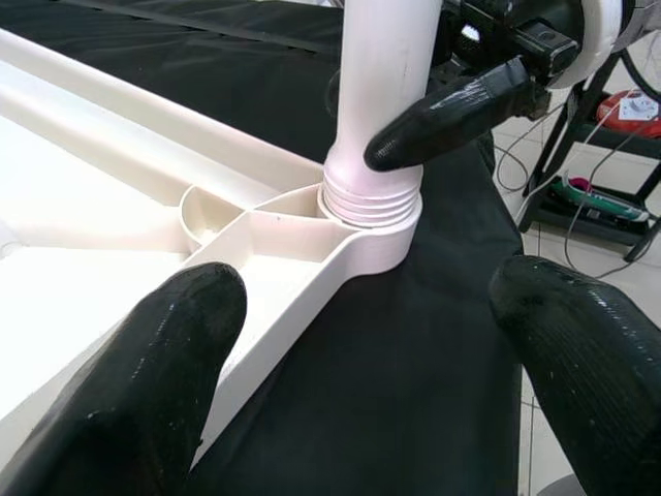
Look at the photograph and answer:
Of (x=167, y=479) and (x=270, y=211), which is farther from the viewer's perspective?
(x=270, y=211)

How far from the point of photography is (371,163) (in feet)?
0.602

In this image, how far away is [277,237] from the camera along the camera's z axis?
0.226 m

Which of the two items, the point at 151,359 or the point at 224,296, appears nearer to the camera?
the point at 151,359

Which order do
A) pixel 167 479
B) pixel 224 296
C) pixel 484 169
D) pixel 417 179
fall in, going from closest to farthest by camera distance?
1. pixel 167 479
2. pixel 224 296
3. pixel 417 179
4. pixel 484 169

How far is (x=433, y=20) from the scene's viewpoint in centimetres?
16.4

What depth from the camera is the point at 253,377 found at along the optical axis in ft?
0.582

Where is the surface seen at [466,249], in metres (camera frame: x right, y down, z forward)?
(0.077, 0.001, 0.246)

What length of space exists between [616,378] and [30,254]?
0.863 ft

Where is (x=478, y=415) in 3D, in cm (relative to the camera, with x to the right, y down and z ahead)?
(6.3, 7.4, 18.5)

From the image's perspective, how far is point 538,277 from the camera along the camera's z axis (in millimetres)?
85

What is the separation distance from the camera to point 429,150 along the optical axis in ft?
0.572

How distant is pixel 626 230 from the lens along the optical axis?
1.035m

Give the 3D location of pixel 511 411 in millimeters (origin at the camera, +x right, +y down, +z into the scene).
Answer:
(76, 70, 179)

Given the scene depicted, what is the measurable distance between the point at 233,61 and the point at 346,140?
0.253m

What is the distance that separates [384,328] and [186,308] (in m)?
0.146

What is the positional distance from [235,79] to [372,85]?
0.774 feet

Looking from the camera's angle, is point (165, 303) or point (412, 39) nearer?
point (165, 303)

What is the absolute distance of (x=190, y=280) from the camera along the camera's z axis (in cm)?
8.2

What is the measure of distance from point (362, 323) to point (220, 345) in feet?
0.441

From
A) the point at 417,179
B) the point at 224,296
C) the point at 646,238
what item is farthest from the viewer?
the point at 646,238

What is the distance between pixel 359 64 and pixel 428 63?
2.9cm

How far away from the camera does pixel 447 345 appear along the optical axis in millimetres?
204
